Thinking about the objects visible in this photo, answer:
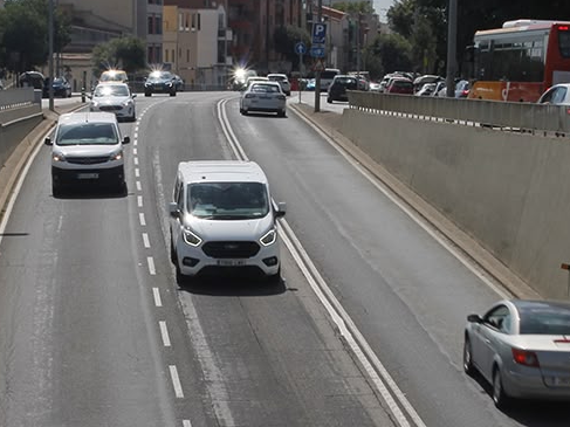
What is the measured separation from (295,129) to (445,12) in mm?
20258

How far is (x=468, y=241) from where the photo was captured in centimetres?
3308

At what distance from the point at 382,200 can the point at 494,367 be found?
1737cm

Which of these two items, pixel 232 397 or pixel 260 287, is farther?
pixel 260 287

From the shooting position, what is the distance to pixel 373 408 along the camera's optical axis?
20.6 metres

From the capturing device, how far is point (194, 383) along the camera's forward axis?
70.5ft

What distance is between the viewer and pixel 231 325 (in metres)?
24.8

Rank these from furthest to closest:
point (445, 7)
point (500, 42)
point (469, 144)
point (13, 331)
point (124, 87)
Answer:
point (445, 7) > point (124, 87) > point (500, 42) > point (469, 144) > point (13, 331)

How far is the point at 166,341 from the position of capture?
2367cm

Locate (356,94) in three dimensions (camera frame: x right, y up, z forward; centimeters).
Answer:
(266, 446, 5028)

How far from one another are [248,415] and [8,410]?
11.9ft

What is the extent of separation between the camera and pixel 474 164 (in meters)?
34.7

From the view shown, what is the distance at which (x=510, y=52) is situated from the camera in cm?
4145

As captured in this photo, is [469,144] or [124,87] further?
[124,87]

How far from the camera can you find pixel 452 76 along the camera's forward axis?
4467cm

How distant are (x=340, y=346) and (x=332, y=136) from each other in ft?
91.6

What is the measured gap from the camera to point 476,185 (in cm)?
3418

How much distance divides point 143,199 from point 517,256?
11.5 meters

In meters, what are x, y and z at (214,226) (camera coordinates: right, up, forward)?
(-1.43, -0.26, 27.27)

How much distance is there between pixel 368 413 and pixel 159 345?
15.3 feet

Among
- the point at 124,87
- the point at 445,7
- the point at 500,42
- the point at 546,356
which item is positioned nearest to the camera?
the point at 546,356

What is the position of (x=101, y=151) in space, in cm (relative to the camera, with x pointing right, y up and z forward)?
(-512, 173, 3718)

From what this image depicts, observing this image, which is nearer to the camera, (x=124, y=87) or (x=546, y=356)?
(x=546, y=356)
